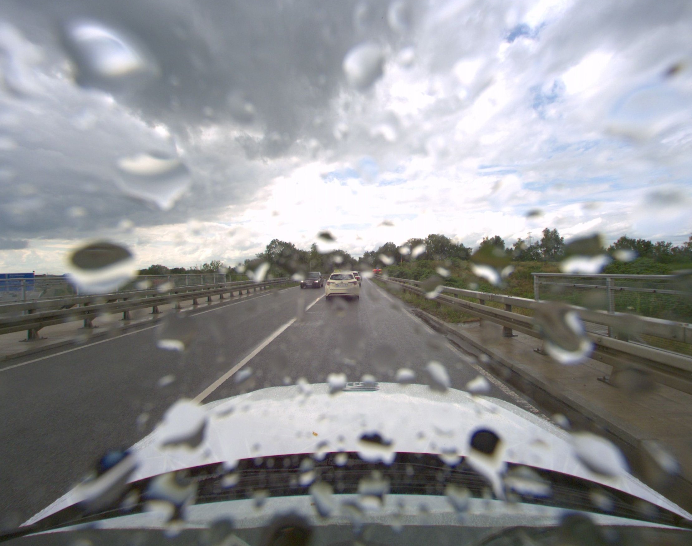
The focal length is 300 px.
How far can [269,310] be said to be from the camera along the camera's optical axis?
11.8 m

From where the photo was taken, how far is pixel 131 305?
9.26 meters

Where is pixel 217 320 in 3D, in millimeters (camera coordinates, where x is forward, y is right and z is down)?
(9631, -4032, 1486)

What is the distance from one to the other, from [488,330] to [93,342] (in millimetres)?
8987

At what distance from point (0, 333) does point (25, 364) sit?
114 cm

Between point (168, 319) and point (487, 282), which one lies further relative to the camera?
point (487, 282)

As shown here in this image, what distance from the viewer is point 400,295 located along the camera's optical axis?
17.1 m

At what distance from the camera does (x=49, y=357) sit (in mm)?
5677

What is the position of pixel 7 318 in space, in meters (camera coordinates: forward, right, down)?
(5.91, -6.49, 0.85)

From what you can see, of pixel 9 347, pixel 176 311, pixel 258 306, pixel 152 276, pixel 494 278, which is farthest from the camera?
pixel 494 278

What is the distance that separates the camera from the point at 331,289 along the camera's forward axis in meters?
14.9

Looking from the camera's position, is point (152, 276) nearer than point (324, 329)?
No

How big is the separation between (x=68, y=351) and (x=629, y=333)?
361 inches

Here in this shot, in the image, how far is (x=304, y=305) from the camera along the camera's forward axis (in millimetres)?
13692

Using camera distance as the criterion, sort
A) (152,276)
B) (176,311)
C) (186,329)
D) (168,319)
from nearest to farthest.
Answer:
(186,329) < (168,319) < (176,311) < (152,276)

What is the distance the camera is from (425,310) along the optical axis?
11.7 meters

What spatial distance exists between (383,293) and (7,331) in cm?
1683

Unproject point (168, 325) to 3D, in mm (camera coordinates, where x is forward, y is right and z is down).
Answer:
(8867, -5126, 1513)

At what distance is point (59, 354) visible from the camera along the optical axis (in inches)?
230

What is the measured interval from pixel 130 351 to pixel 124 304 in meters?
4.51

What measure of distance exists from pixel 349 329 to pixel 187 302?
33.5 feet

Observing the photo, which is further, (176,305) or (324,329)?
(176,305)

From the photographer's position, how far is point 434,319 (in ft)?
29.9
